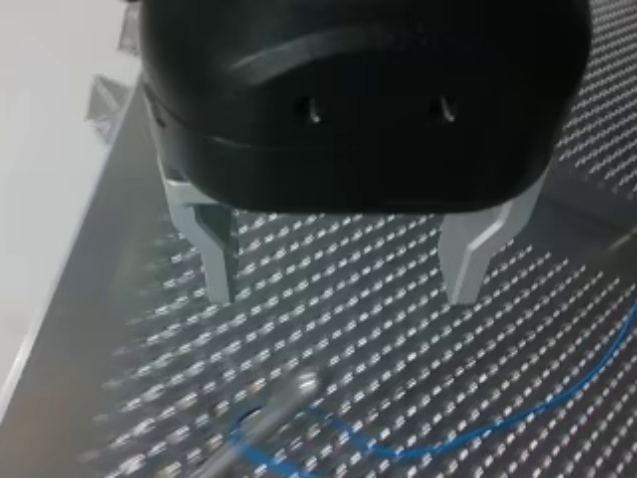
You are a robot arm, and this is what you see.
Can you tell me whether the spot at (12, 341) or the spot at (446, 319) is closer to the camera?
spot at (12, 341)
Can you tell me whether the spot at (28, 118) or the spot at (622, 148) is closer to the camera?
spot at (28, 118)
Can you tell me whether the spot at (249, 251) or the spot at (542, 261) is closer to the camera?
spot at (249, 251)
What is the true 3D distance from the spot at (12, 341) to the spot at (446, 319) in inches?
11.8
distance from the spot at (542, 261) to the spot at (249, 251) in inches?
11.0
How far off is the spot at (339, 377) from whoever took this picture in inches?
15.8
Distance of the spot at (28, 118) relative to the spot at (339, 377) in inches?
11.1
